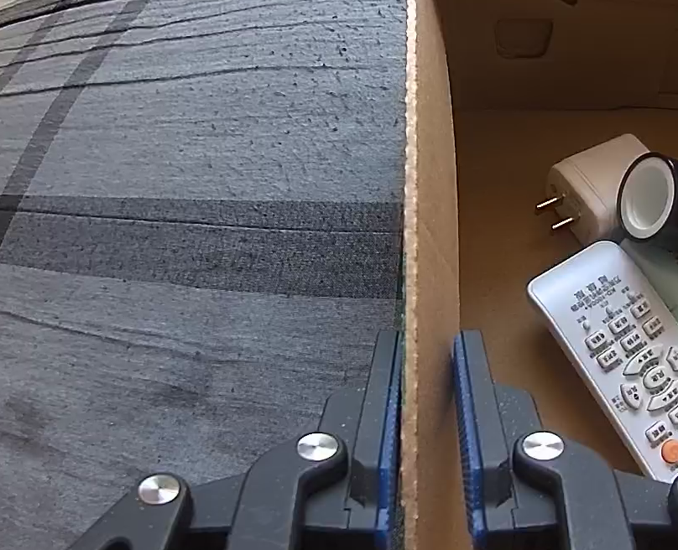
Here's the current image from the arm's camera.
Q: Of the two, the spot at pixel (325,78) and the spot at pixel (136,281), which is closest to the camera?
A: the spot at pixel (136,281)
Q: what is distance of the spot at pixel (498,408) to the camera
A: 90 mm
Q: Would you say the spot at pixel (332,38) or the spot at pixel (245,458) is farther from the camera?
A: the spot at pixel (332,38)
Q: From where this photo was taken, how far away is the spot at pixel (162,166)?
A: 299 mm
Q: Depth estimate for the spot at pixel (123,205), please.
A: 290 mm
